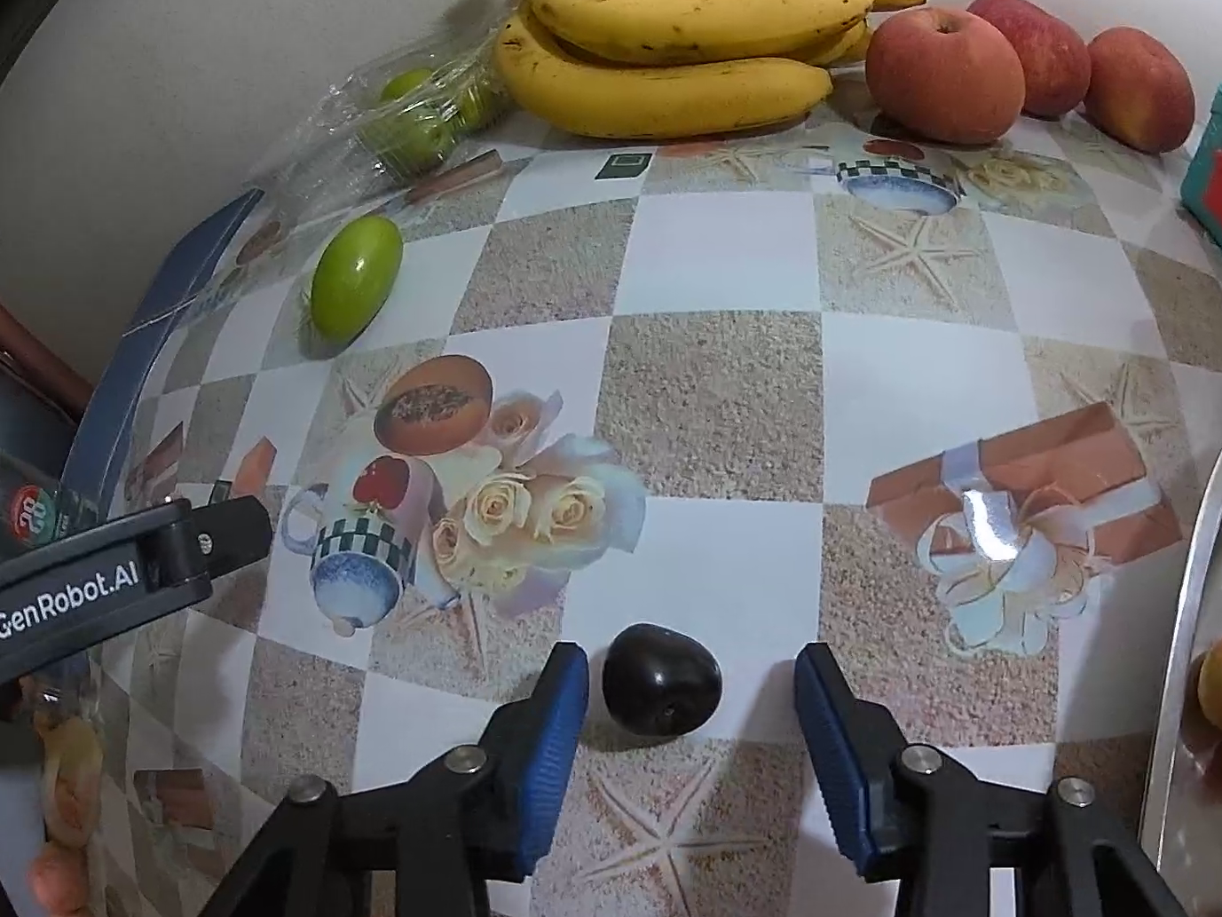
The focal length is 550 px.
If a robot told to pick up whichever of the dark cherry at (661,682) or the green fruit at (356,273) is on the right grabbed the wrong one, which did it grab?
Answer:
The green fruit.
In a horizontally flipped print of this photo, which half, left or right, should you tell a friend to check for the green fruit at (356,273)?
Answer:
Right.
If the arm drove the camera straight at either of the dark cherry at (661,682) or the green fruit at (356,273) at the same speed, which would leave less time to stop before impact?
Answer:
The dark cherry.
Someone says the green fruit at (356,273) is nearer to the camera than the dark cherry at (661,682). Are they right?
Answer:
No.
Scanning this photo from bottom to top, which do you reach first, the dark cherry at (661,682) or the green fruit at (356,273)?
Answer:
The dark cherry.
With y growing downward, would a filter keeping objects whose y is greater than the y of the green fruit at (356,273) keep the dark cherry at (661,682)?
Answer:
Yes.
